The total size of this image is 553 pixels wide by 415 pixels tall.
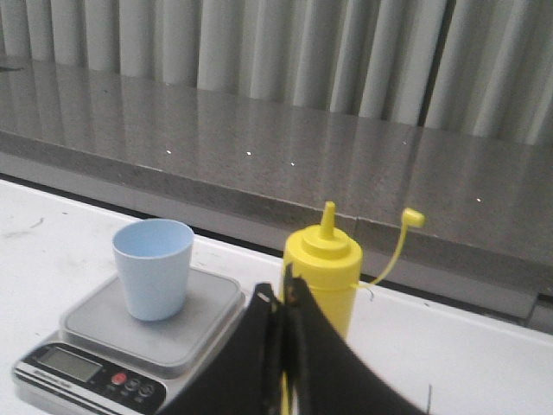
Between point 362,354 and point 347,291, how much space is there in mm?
173

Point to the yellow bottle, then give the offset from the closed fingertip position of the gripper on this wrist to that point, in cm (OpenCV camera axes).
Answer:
(326,275), offset (3.5, 2.5, 19.6)

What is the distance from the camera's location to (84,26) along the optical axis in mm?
1418

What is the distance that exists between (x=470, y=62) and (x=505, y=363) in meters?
0.786

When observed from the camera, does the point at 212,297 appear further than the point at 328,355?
Yes

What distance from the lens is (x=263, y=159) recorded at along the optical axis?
73.8 cm

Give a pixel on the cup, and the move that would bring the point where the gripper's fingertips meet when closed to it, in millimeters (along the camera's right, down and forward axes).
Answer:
(154, 266), offset (-110, 30, 266)

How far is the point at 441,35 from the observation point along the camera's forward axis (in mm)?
1034

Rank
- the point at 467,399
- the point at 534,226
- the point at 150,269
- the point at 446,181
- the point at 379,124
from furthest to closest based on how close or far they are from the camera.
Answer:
the point at 379,124, the point at 446,181, the point at 534,226, the point at 467,399, the point at 150,269

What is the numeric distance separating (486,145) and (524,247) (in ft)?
1.698

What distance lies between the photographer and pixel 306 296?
0.334ft

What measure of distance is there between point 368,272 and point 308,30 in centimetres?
75.2

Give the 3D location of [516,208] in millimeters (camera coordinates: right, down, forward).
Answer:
(357, 16, 633)

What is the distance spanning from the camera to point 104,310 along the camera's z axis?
43.4 centimetres

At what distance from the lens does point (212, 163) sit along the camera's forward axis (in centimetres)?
69.7

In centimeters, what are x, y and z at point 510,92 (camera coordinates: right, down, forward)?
(55.8, -24.9, 101.5)

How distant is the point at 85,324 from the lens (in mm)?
415

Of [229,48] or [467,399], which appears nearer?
[467,399]

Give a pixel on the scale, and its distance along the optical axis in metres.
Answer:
(130,346), 0.395 metres

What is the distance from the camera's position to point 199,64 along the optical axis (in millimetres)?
1303
